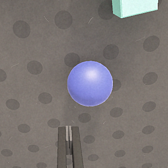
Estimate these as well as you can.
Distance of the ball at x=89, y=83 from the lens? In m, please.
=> 0.187
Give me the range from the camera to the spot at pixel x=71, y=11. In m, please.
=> 0.197
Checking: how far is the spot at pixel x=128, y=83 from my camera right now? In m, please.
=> 0.255
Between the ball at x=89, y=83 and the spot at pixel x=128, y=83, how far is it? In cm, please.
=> 8.9
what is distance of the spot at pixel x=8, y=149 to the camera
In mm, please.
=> 302
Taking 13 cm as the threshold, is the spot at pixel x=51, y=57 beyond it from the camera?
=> yep
